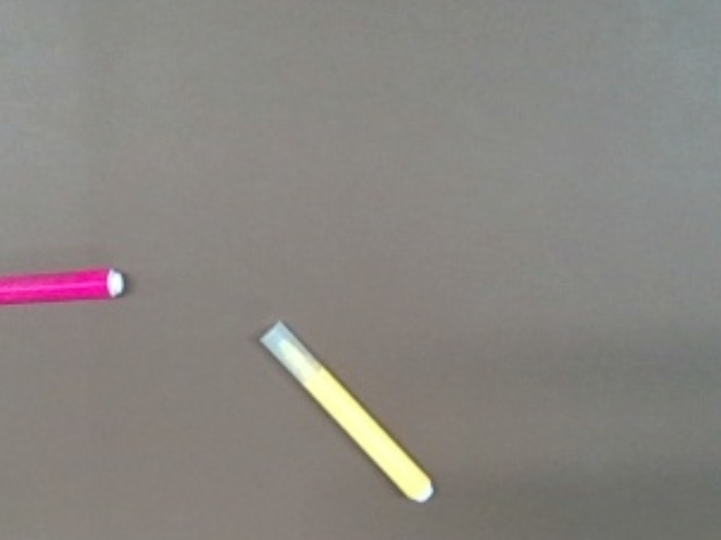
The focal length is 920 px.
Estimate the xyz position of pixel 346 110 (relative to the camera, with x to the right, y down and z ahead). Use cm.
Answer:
(-0.9, -8.4, 50.5)

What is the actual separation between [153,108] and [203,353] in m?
0.137

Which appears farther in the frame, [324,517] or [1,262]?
[324,517]

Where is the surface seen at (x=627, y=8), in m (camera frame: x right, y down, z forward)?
(0.135, -0.134, 0.513)

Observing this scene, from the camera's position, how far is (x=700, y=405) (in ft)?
1.784

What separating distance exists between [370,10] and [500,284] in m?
0.162

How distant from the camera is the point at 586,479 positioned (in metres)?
0.543

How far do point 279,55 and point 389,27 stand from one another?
59 mm

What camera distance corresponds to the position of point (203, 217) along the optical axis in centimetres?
50.4

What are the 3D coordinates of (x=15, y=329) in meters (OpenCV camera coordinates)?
(-0.195, 0.033, 0.501)

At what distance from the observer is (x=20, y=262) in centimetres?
49.7

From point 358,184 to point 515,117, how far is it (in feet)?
0.293

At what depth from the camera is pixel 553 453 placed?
0.539 m

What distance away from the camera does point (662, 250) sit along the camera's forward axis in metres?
0.531

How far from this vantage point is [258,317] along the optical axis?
1.685 feet

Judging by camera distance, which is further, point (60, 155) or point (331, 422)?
point (331, 422)

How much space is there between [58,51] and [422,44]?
193mm

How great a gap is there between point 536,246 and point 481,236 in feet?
0.099

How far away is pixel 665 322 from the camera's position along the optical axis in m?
0.536

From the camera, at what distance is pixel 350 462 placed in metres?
0.529
